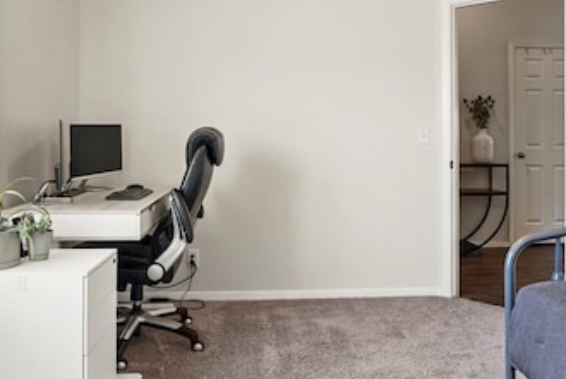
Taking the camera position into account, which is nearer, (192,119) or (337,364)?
(337,364)

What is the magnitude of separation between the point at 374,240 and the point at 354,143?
2.27 feet

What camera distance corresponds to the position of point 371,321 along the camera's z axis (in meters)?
3.34

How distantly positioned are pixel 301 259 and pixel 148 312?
1148 millimetres

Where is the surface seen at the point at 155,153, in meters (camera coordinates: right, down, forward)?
(-0.87, -0.25, 3.75)

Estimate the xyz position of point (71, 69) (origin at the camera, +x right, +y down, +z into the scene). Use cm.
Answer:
(-135, -77, 353)

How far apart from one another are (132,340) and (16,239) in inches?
45.8

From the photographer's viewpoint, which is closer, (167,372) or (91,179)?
(167,372)

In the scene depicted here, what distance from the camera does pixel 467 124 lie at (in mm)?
5549

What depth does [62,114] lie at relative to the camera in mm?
3370

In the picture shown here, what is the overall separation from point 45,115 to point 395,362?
90.1 inches

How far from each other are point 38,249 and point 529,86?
16.4 feet

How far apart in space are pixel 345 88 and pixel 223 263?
1.46 m

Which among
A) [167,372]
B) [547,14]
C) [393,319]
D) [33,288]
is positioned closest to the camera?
[33,288]

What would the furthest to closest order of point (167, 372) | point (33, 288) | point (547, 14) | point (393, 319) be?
point (547, 14), point (393, 319), point (167, 372), point (33, 288)

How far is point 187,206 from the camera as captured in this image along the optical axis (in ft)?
8.92

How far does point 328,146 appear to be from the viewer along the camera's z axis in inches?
150

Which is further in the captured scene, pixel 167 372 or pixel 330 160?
pixel 330 160

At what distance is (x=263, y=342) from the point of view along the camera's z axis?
300 cm

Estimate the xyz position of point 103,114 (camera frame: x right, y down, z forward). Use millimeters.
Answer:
(-1204, -509, 3715)

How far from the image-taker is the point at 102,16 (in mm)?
3684

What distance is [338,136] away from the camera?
380 cm

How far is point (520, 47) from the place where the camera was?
550 cm
